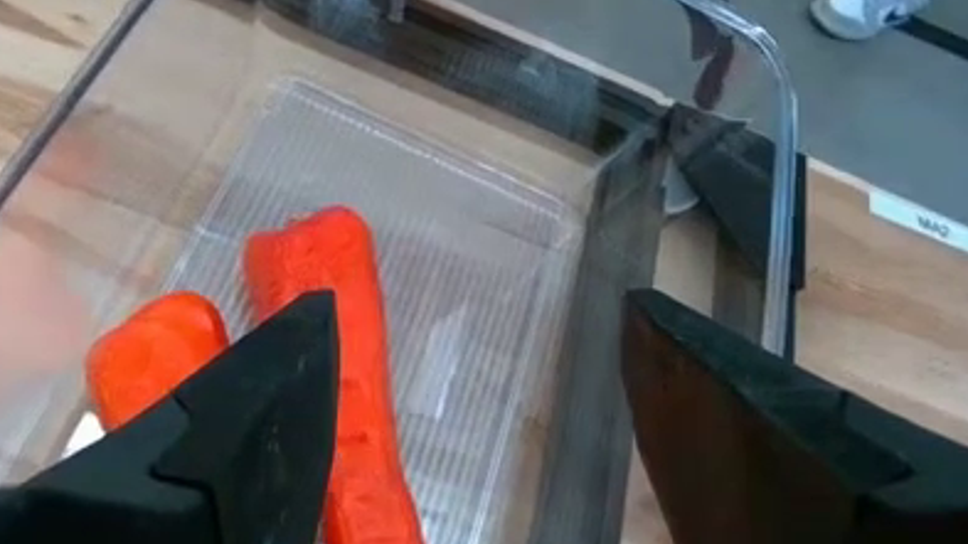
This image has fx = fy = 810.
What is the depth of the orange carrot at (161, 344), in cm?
19.1
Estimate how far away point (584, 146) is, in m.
0.311
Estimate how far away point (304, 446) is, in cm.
8.1
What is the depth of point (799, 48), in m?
1.666
